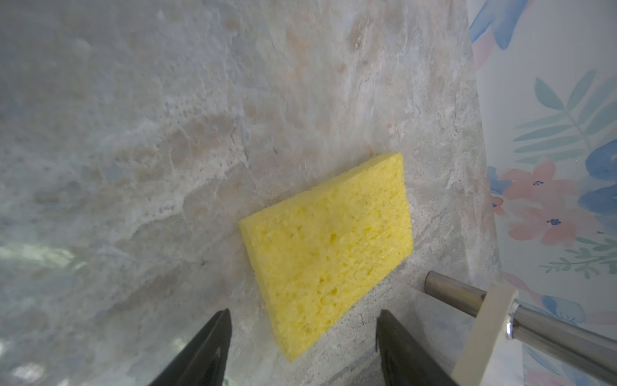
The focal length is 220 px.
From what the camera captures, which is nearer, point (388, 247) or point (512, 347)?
point (388, 247)

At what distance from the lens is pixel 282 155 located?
12.0 centimetres

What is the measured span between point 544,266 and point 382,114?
43.2 centimetres

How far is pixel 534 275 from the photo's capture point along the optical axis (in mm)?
383

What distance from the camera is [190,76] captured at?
0.303 feet

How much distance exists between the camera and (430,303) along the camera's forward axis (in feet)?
0.785

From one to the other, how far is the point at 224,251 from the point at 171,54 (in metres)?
0.083

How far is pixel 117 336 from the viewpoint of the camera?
86 millimetres

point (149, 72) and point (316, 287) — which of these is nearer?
point (149, 72)

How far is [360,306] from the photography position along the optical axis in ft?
0.563

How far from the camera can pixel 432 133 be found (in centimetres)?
20.8

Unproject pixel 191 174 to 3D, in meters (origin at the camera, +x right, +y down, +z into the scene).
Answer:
(-0.050, -0.010, 0.096)

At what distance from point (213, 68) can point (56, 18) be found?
1.88 inches

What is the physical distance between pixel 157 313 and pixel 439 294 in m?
0.241

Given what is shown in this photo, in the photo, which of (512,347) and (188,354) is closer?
(188,354)

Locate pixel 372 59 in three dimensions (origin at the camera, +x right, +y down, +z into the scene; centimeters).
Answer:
(4.9, -9.2, 15.3)

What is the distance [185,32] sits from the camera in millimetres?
90

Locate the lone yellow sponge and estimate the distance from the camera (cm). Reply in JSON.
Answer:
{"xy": [327, 247], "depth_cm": 12.5}
